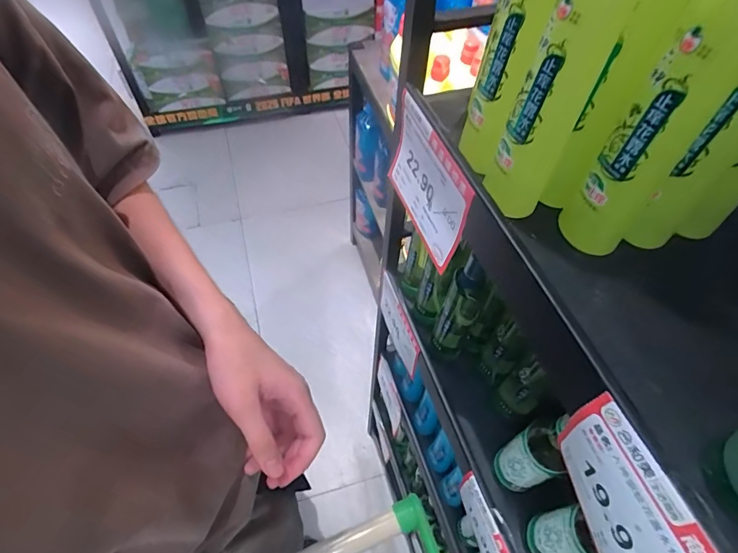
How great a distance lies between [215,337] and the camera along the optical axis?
1.102 feet

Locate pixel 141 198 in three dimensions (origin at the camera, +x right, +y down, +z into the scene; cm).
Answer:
(-20.4, -7.0, 38.2)

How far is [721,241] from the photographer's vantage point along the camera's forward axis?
0.33 m

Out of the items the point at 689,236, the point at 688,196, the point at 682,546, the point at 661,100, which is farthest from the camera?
the point at 689,236

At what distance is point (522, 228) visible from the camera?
1.051 feet

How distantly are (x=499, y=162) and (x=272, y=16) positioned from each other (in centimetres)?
190.3

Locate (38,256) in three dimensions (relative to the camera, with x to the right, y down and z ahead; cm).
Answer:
(-17.5, -1.1, 22.6)

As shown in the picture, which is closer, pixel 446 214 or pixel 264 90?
pixel 446 214

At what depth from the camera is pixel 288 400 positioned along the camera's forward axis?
0.35 m

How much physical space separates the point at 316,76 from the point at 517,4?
2001 millimetres

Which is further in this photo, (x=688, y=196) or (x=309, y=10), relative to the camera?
(x=309, y=10)

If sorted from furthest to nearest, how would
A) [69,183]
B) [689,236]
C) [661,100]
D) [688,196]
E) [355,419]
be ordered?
[355,419] → [689,236] → [688,196] → [69,183] → [661,100]

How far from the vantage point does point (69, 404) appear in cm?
22.9

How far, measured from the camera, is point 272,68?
6.514ft

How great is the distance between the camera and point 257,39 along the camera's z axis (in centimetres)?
187.8

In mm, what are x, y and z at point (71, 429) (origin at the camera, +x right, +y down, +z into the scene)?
(-160, 83, 230)

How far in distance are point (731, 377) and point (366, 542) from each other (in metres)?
0.36

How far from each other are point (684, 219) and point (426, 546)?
1.290 ft

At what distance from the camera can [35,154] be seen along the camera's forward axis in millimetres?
232

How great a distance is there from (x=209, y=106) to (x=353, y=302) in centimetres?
118.5

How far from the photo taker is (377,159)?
120.1 centimetres

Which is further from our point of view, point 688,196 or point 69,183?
point 688,196

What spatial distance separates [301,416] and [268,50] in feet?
6.52
